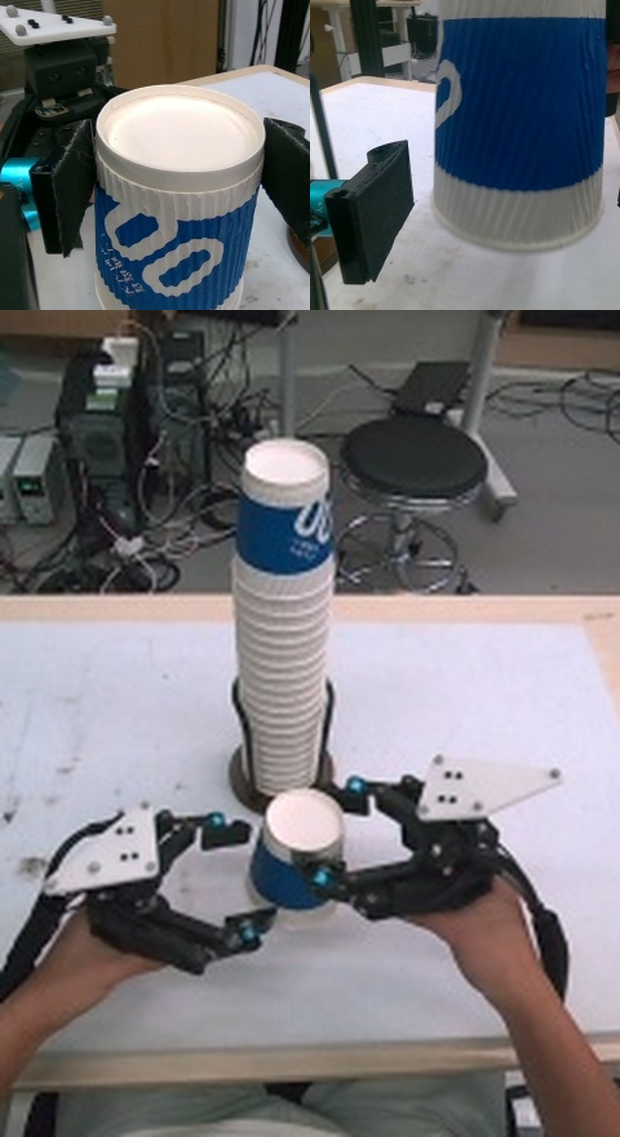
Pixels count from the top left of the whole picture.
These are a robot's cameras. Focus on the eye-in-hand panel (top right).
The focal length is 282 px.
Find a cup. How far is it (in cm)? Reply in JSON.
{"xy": [521, 122], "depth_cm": 8.2}
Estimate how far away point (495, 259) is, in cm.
20.5
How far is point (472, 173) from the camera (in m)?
0.089
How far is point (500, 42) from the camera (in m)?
0.077
